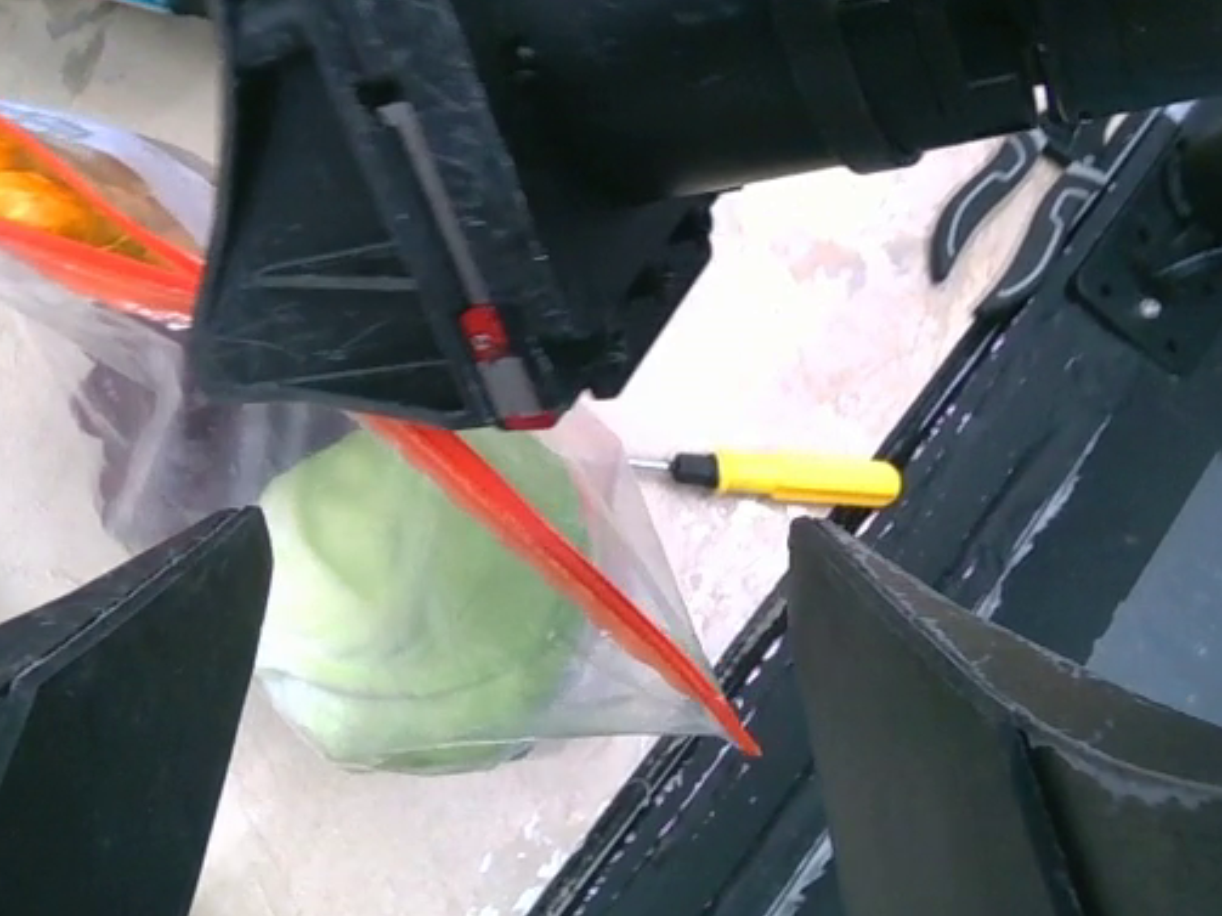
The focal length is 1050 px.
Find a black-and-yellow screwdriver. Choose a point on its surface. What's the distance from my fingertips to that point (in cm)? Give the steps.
Where the fingertips would meet: pixel (525, 531), depth ~ 14.8 cm
Black-and-yellow screwdriver: pixel (802, 479), depth ~ 44.1 cm
Forward = object depth - fingertip depth = 44.1 - 14.8 = 29.3 cm
Right of the fingertips ~ 10.2 cm
Down from the fingertips ~ 2.7 cm
Straight-line distance = sqrt(forward**2 + right**2 + down**2) = sqrt(29.3**2 + 10.2**2 + 2.7**2) = 31.1 cm
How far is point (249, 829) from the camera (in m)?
0.382
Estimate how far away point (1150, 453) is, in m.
0.483
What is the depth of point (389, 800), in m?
0.393
